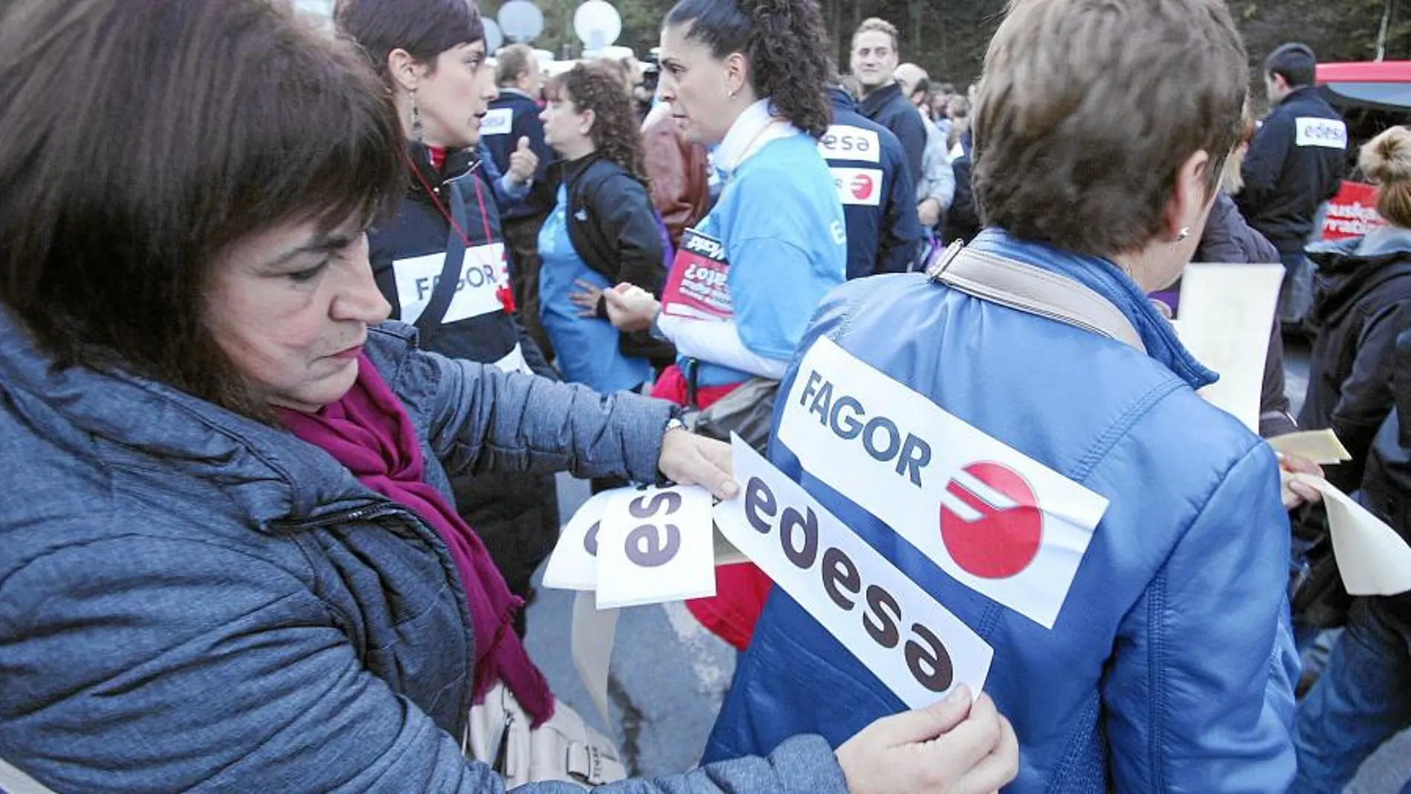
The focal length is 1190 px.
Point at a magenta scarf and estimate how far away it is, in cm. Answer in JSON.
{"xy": [404, 483], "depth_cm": 109.2}
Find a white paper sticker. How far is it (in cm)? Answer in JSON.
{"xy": [940, 481], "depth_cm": 104.8}
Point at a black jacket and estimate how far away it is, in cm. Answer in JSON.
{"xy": [470, 339], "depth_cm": 177.3}
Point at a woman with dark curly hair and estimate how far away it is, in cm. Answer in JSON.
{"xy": [598, 230], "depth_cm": 265.1}
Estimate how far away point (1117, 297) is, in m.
1.043
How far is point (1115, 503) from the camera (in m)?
0.962
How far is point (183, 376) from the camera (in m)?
0.922
